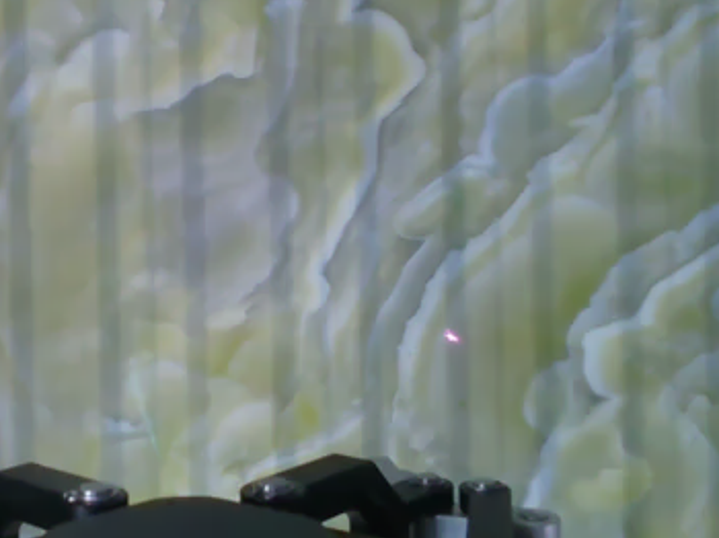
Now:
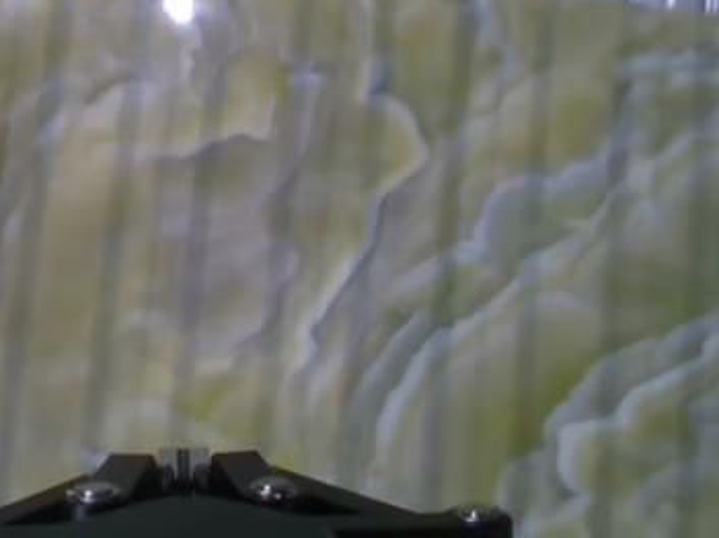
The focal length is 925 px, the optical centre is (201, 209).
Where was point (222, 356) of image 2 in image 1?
[234, 308]
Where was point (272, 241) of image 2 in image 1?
[269, 183]
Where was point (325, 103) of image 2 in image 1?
[308, 29]
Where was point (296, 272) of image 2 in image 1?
[299, 211]
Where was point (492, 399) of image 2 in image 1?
[513, 314]
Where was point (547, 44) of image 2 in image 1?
out of view
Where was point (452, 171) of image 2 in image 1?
[450, 84]
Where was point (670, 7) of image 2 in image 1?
out of view
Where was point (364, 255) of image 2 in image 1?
[367, 185]
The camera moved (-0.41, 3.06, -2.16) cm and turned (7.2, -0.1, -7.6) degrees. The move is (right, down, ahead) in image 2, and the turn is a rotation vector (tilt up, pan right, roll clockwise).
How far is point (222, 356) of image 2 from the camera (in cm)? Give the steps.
Same point in image 1: (234, 308)
Lens distortion: small
With the camera's turn undone = (234, 308) rotated by (-7.2, 0.1, 7.6) degrees = (215, 431)
Disparity in y = 431 - 356 = 75 px
Pixels from centre = 431 - 209 = 222 px
Depth = (focal length * move down - pixels from centre * move ahead) / disparity = (925 * 3.06 - 222 * (-2.16)) / 75 = (2830.5 - (-479.52)) / 75 = 3310.02 / 75 = 44.1 cm
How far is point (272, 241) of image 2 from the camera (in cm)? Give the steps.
Same point in image 1: (269, 183)
Lens distortion: small
With the camera's turn undone = (269, 183) rotated by (-7.2, 0.1, 7.6) degrees = (266, 309)
Disparity in y = 309 - 241 = 68 px
Pixels from centre = 309 - 209 = 100 px
Depth = (focal length * move down - pixels from centre * move ahead) / disparity = (925 * 3.06 - 100 * (-2.16)) / 68 = (2830.5 - (-216)) / 68 = 3046.5 / 68 = 44.8 cm
